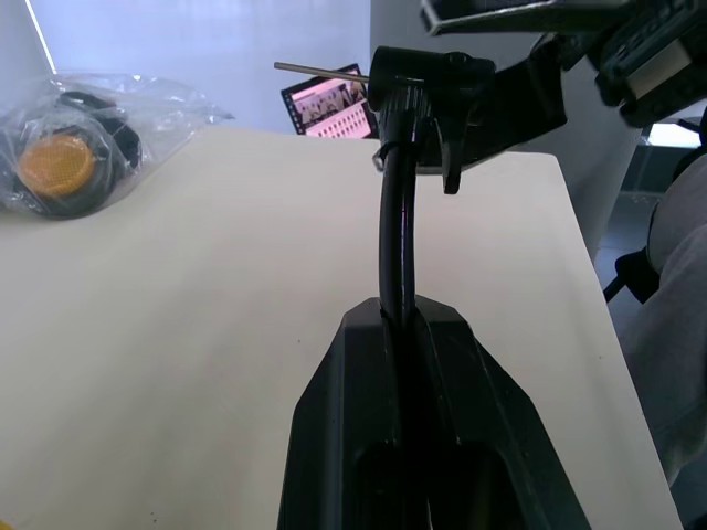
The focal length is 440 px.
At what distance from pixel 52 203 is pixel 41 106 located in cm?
12.8

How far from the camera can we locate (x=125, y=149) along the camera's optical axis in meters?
0.430

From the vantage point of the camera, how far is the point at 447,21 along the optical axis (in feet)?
0.378

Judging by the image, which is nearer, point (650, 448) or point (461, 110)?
point (461, 110)

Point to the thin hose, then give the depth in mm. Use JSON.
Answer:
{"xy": [396, 237], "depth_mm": 89}

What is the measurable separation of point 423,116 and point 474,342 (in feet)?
0.186

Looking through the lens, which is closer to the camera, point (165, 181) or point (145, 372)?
point (145, 372)

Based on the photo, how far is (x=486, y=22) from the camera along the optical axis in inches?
4.47

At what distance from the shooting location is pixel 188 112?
573mm

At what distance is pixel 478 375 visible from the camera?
0.064 metres

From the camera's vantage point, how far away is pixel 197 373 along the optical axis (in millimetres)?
243

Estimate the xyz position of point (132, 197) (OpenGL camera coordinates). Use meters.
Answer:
(-0.223, 0.068, -0.435)

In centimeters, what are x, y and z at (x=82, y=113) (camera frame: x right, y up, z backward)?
(-26.9, 15.1, -42.6)

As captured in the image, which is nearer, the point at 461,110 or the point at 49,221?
the point at 461,110

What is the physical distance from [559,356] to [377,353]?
8.72 inches

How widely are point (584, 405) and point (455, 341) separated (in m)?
0.197

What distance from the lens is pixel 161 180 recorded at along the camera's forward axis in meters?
0.464

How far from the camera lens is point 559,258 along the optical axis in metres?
0.336
